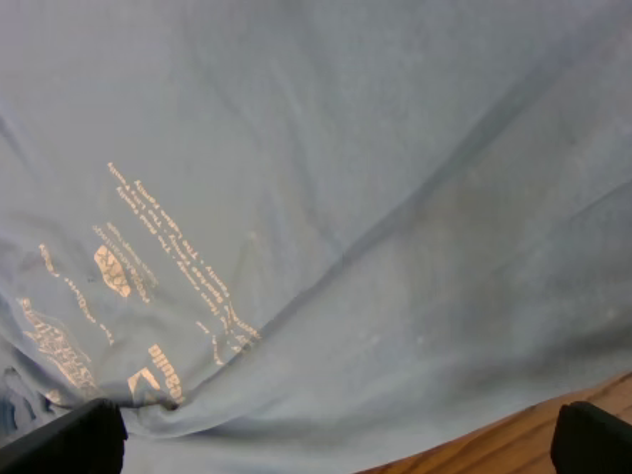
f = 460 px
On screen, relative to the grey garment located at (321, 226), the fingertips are lower.
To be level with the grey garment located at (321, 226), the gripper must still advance 5.4 inches.
